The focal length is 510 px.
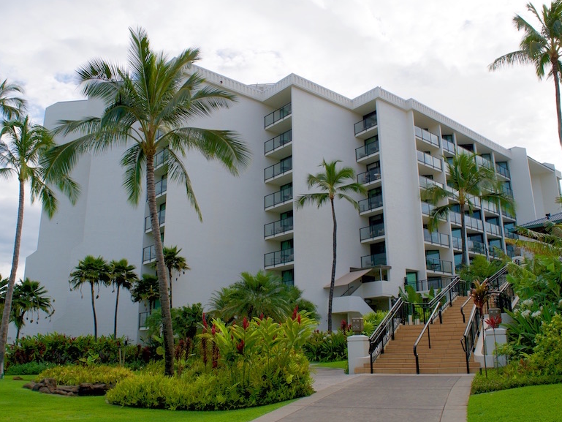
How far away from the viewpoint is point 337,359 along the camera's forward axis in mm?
22451

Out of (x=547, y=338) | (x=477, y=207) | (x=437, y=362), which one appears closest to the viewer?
(x=547, y=338)

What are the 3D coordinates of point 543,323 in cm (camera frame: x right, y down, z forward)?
(622, 267, 1200)

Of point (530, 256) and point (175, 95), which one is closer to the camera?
point (175, 95)

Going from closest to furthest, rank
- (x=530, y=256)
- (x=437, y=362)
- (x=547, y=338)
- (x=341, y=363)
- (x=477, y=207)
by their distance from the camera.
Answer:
1. (x=547, y=338)
2. (x=437, y=362)
3. (x=341, y=363)
4. (x=530, y=256)
5. (x=477, y=207)

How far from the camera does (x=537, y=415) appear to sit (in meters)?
7.68

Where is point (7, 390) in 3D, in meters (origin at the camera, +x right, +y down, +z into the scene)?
(-7.88, 5.16, 14.70)

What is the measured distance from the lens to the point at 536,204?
171 feet

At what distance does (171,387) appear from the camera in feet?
38.1

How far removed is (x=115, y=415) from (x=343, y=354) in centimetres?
1386

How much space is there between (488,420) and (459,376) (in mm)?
6069

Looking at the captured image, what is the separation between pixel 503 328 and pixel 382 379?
370 centimetres

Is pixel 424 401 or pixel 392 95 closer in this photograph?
pixel 424 401

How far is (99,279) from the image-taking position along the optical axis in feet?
94.6

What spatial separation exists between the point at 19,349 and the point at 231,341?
18252 millimetres

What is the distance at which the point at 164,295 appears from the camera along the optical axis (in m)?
14.7

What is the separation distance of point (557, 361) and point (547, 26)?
56.8ft

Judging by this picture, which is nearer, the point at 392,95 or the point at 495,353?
the point at 495,353

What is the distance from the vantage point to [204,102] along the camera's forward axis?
17.7 meters

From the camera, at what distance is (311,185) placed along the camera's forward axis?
31.9 metres

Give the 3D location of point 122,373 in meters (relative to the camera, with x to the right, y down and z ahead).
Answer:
(-5.09, 5.21, 16.35)

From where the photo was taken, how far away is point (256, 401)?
10.9 metres

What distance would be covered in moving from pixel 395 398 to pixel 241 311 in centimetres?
1475
